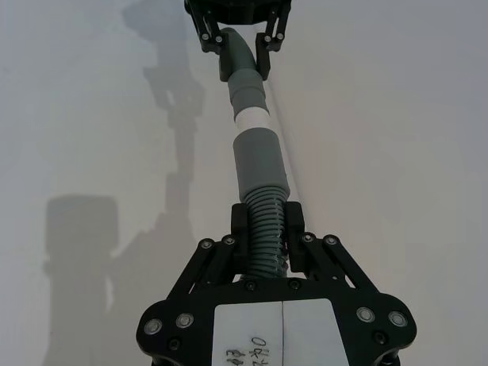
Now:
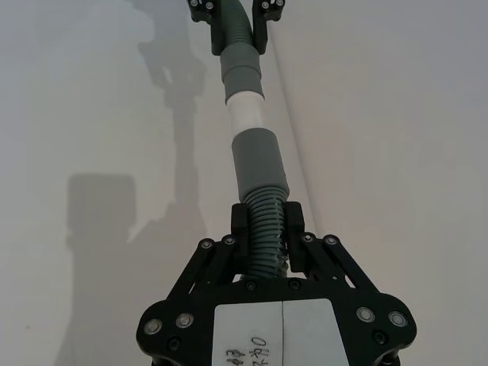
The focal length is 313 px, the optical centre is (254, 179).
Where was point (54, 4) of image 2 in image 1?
[67, 36]
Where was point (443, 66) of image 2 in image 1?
[422, 86]
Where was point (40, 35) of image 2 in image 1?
[56, 64]
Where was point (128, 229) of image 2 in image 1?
[141, 241]
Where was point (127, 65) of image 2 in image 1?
[134, 90]
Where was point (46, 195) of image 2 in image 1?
[65, 211]
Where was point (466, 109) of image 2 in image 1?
[445, 124]
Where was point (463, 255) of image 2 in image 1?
[450, 259]
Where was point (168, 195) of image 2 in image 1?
[176, 209]
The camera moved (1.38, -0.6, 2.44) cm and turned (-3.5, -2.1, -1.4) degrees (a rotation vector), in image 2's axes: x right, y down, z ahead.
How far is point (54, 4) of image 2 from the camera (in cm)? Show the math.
Same point in image 1: (67, 36)
Lens distortion: small
Without the rotation = (67, 36) rotated by (3.5, 2.1, 1.4) degrees = (81, 11)
Disparity in x = 81 − 54 = 27 px
Pixels from centre = 81 − 254 = -173 px
Depth = (focal length × move right − pixels from centre × move ahead) / disparity = (313 × 1.38 − (-173) × 2.44) / 27 = (431.94 − (-422.12)) / 27 = 854.06 / 27 = 31.6 cm
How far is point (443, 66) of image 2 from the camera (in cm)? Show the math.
Same point in image 1: (422, 86)
Lens distortion: small
Without the rotation = (422, 86) rotated by (3.5, 2.1, 1.4) degrees = (443, 67)
Disparity in y = 67 − 66 = 1 px, too small to triangulate
Depth ≈ 44.3 cm
